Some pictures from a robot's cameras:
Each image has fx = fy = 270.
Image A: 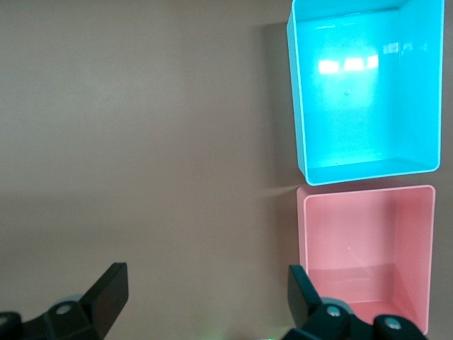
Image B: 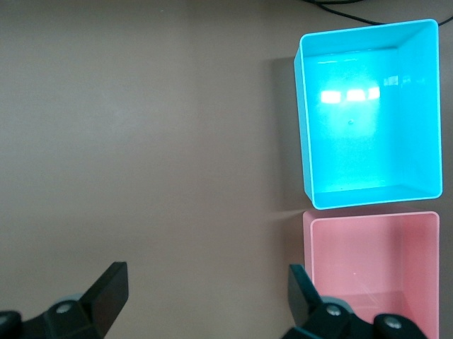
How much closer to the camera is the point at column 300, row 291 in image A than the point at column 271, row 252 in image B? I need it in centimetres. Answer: 49.5
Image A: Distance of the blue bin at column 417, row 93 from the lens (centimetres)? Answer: 50.3
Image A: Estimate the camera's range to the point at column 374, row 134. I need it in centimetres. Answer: 57.3
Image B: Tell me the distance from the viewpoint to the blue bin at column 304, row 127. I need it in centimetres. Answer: 52.1
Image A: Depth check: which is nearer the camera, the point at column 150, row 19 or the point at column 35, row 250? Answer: point at column 150, row 19
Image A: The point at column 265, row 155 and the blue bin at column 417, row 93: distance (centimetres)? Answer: 30.5
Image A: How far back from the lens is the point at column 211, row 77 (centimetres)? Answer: 55.3
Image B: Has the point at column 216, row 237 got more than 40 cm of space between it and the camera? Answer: Yes
